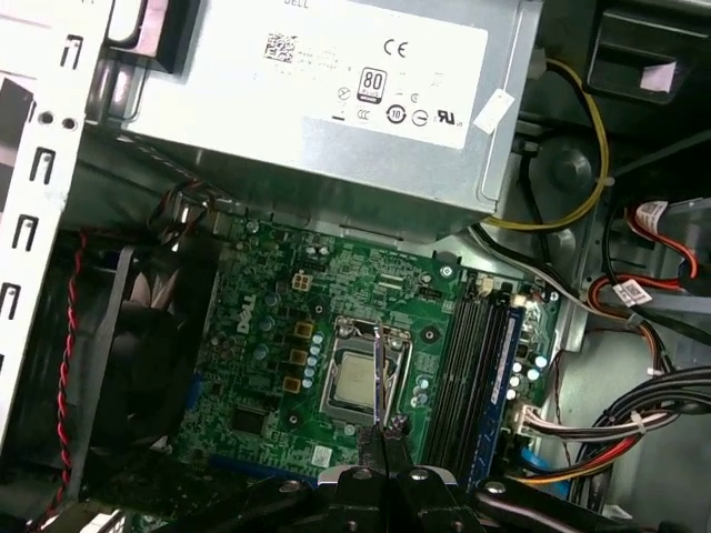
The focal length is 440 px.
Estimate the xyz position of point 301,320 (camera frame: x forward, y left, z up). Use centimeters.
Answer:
(29.1, 3.6, -3.2)

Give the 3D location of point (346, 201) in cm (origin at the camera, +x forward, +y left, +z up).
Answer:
(19.7, 0.4, 3.1)

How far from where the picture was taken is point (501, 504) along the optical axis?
10.5cm

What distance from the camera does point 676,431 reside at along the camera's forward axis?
0.997 feet

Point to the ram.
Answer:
[380, 372]

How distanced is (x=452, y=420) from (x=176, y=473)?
0.175 meters

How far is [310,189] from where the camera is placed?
18.8cm

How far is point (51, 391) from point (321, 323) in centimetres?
16.4

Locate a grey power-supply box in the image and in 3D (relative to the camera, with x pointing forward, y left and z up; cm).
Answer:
(323, 90), at (15.2, 1.1, 6.3)

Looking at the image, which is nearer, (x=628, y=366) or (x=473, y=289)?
(x=473, y=289)

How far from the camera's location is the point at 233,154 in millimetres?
152

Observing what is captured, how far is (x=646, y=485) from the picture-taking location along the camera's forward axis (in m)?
0.302

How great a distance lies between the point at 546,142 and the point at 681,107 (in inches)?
3.27

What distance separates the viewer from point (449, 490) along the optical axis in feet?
0.352

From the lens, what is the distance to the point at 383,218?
0.729 feet

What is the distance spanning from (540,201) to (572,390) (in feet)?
0.436

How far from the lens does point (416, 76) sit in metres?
0.151

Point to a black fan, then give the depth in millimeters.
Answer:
[146, 345], 183 millimeters

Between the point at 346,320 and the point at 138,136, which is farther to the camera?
the point at 346,320

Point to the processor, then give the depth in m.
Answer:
[356, 383], 0.286 m

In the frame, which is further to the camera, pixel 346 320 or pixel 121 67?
pixel 346 320
